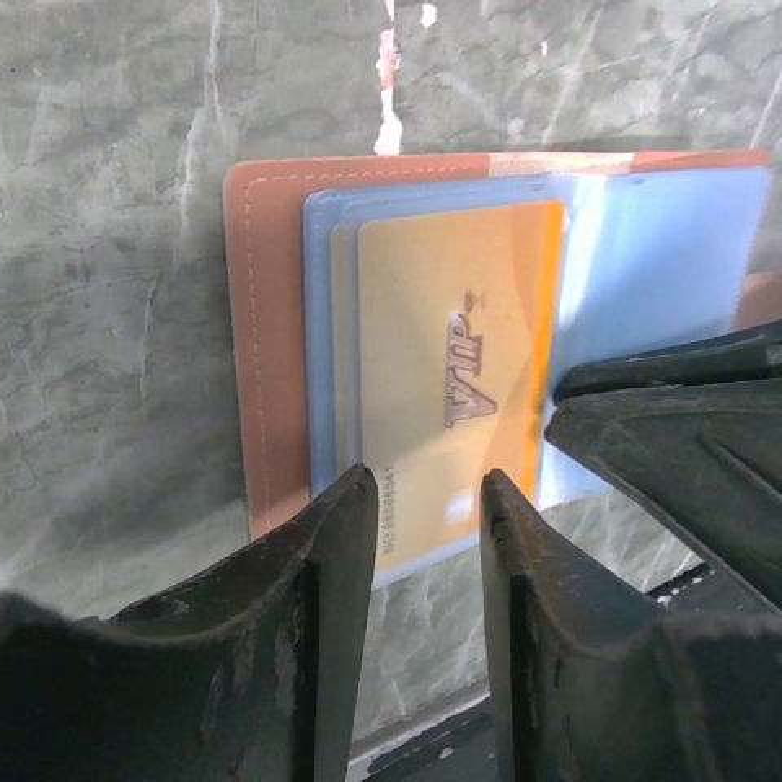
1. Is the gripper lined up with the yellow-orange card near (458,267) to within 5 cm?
Yes
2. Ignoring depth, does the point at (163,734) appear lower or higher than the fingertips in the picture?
Lower
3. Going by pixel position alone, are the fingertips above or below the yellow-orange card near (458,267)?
Below
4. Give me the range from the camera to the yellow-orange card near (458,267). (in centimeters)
15.3 cm
